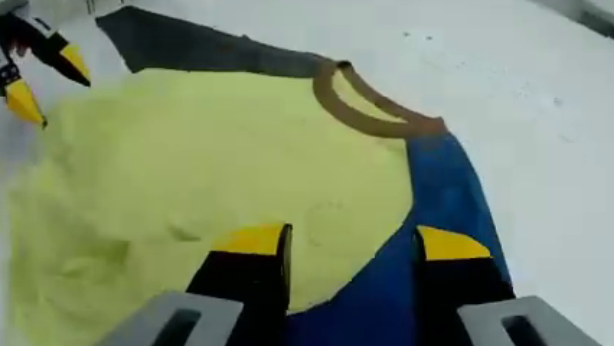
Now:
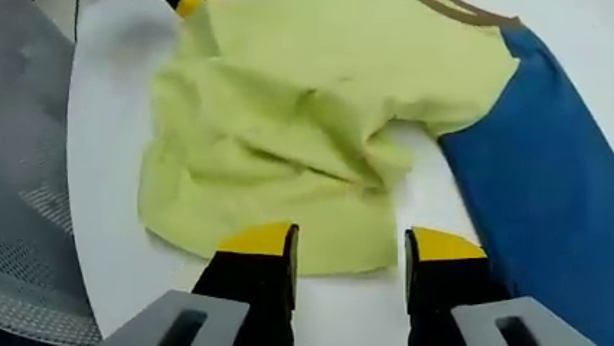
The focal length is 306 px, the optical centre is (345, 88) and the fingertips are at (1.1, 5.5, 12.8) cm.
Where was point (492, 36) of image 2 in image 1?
[395, 154]
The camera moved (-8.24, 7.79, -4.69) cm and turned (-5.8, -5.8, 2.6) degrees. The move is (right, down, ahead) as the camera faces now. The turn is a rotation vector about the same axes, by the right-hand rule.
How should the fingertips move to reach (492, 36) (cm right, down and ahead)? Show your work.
In image 1: (395, 154)
Lens distortion: too large to triangulate
Depth by eye ≈ 27.3 cm
Right of the camera ≈ 14.4 cm
Down from the camera ≈ -5.1 cm
Offset = (right, down, depth) − fingertips = (14.4, -5.1, 27.3) − (1.1, 5.5, 12.8) = (13.3, -10.6, 14.5) cm
Between the fingers? no
